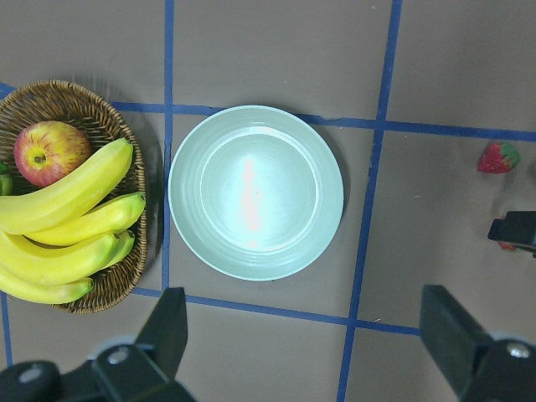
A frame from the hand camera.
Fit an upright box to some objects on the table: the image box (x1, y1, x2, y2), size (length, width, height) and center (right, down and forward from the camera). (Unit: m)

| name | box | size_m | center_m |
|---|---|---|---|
| light green plate | [168, 106, 343, 281] | [0.190, 0.189, 0.024] | [-0.014, -0.007, 0.444] |

